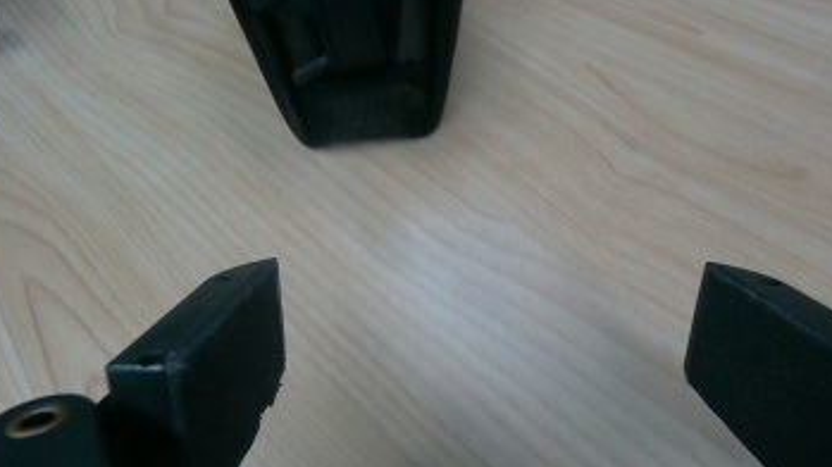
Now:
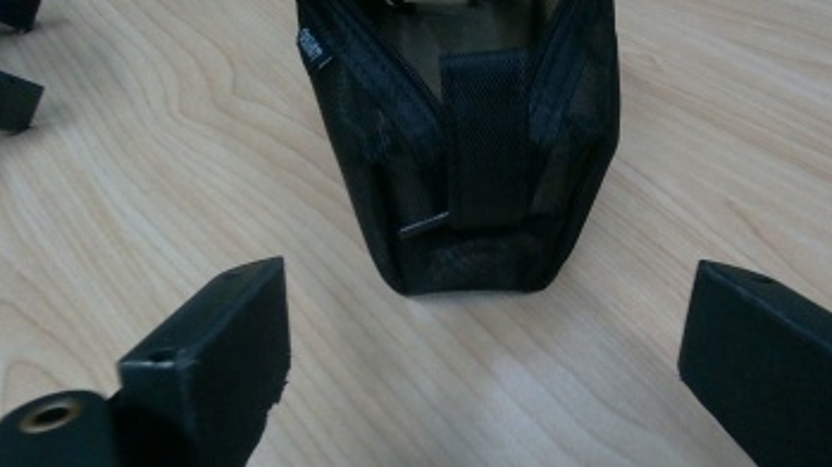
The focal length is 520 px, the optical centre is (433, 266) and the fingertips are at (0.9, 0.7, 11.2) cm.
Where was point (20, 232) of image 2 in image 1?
out of view
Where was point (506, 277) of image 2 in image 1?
[395, 125]
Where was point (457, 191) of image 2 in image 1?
[326, 30]
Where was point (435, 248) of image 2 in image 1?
[329, 97]
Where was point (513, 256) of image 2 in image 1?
[397, 104]
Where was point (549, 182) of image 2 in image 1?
[407, 28]
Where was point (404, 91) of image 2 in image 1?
out of view
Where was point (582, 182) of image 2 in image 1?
[436, 26]
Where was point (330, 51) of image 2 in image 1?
out of view
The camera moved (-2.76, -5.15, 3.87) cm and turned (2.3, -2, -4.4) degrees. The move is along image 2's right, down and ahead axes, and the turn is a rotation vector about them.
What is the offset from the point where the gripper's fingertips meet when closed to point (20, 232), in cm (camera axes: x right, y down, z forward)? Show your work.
In image 1: out of view, so can't triangulate
Depth ≈ 19.3 cm
Right of the camera ≈ -15.5 cm
Down from the camera ≈ -1.3 cm
Offset = (right, down, depth) - fingertips = (-15.5, -1.3, 19.3) - (0.9, 0.7, 11.2) = (-16.4, -2.0, 8.1) cm
If I closed now, would that point be between the fingertips? no
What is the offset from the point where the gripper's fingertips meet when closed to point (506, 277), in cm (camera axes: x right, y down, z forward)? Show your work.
In image 1: (395, 125)
Lens distortion: small
Corrected for the turn = (395, 125) rotated by (-2.3, 2, 4.4) degrees = (423, 146)
Shift in y = 146 - 277 = -131 px
Pixels from centre = 146 - 266 = -120 px
Depth = (focal length * move down - pixels from centre * move ahead) / shift = (520 * (-5.15) - (-120) * 3.87) / (-131) = (-2678 - (-464.4)) / (-131) = -2213.6 / (-131) = 16.9 cm
Right of the camera = (x - centre x) * depth / focal length = (506 - 433) * 16.9 / 520 = 2.4 cm
Down from the camera = (y - centre y) * depth / focal length = (277 - 266) * 16.9 / 520 = 0.4 cm
Offset = (right, down, depth) - fingertips = (2.4, 0.4, 16.9) - (0.9, 0.7, 11.2) = (1.5, -0.3, 5.7) cm
If I closed now, would that point be between the fingertips? no
